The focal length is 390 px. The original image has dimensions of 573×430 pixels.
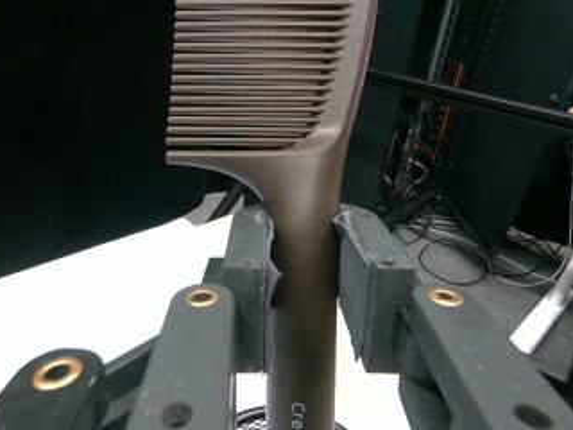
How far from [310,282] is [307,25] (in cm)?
6.2

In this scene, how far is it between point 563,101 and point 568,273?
0.553m

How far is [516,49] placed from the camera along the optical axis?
138.5cm

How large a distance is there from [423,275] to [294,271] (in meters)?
1.521

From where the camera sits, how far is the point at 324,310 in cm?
10.1

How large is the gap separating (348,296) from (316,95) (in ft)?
0.159

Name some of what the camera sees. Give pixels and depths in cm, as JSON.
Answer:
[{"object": "dark brown comb", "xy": [294, 135], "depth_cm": 9.6}]

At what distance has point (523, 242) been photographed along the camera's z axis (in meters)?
1.682

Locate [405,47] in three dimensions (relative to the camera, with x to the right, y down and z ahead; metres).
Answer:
(0.395, -0.557, 1.306)

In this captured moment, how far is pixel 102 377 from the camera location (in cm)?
5.9

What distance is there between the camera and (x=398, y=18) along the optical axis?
4.217 ft

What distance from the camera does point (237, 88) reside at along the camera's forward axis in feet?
0.310

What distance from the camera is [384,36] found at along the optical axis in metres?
1.327

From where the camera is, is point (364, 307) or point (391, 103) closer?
point (364, 307)

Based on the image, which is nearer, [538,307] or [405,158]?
[538,307]

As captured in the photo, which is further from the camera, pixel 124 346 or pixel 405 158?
pixel 405 158

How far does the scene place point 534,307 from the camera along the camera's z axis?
140.7 centimetres

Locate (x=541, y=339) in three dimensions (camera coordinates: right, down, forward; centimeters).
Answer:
(80.7, 39.5, 126.1)
